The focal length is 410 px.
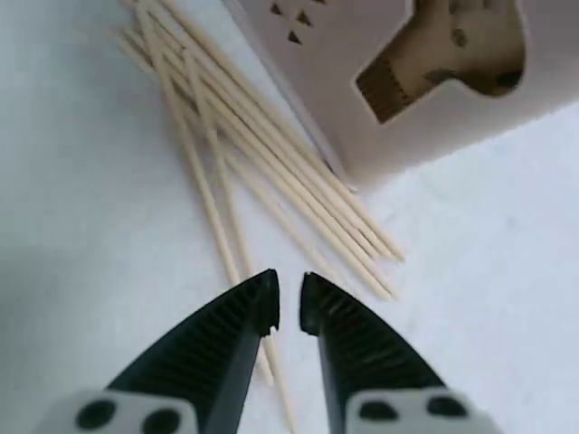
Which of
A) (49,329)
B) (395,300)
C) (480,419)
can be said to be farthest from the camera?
(395,300)

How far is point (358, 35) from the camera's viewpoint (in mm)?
157

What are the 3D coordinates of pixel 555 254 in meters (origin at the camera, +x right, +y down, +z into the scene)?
(0.176, 0.025, 0.280)

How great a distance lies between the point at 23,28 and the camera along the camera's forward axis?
189 millimetres

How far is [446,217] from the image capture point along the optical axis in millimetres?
253

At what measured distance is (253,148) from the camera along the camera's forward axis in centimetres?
21.6

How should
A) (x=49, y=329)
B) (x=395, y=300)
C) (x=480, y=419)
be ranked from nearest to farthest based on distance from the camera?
1. (x=480, y=419)
2. (x=49, y=329)
3. (x=395, y=300)

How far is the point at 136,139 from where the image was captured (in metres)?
0.20

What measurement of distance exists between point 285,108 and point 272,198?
0.05 meters

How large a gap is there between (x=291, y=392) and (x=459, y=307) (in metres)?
0.11

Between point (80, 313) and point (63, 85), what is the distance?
10.5cm

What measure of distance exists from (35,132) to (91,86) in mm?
33

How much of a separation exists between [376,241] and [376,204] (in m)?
0.02

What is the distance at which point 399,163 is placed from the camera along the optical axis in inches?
7.50

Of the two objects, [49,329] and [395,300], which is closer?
[49,329]

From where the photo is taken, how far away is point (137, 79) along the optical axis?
0.664 ft

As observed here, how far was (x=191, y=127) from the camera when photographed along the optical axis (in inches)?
8.15

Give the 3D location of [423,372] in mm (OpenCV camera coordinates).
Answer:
(27, 34, 88)

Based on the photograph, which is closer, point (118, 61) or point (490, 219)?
point (118, 61)

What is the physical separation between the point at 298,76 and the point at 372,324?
0.14 meters

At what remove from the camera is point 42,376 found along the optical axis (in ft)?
0.57

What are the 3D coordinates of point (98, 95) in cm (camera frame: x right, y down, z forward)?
(-9.6, -5.8, 19.6)
